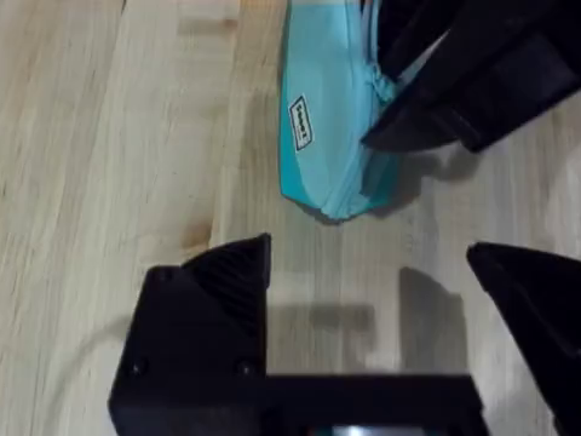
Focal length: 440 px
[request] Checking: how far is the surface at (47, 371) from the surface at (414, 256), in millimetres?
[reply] 254 millimetres.
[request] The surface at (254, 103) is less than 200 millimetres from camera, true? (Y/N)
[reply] N.
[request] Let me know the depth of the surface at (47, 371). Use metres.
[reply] 0.273 metres.
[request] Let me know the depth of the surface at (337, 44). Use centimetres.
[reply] 25.7 centimetres.
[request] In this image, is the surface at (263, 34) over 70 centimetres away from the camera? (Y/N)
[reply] N.
